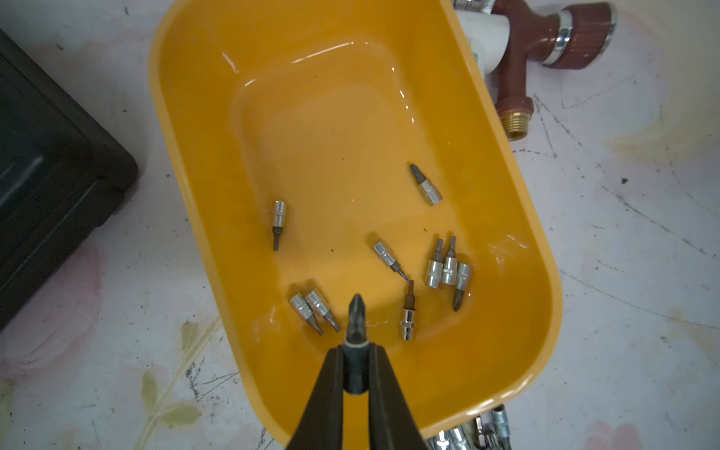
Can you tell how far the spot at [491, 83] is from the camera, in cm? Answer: Around 20.0 cm.
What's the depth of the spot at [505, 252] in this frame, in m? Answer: That's 0.155 m.
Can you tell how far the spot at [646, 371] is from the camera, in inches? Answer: The spot at [646, 371] sits about 7.5 in away.
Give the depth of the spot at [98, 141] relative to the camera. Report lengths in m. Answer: 0.158 m or so.
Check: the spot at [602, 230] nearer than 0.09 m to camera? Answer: No
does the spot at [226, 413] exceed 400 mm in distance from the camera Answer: No
